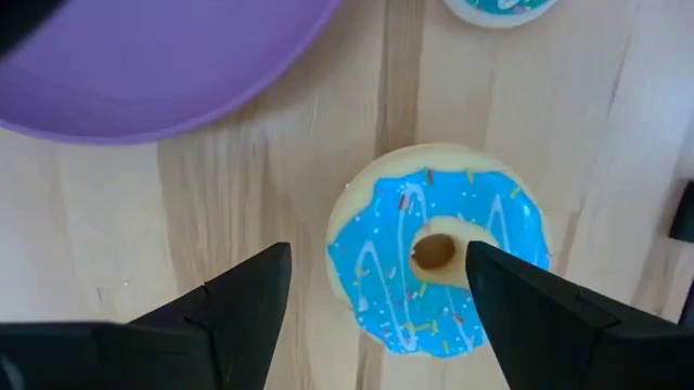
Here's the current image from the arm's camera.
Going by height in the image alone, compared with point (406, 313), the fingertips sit higher.
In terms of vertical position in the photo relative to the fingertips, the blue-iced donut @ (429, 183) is further up.
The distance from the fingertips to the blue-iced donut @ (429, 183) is 1 inch.
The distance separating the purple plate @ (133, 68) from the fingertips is 4 inches.
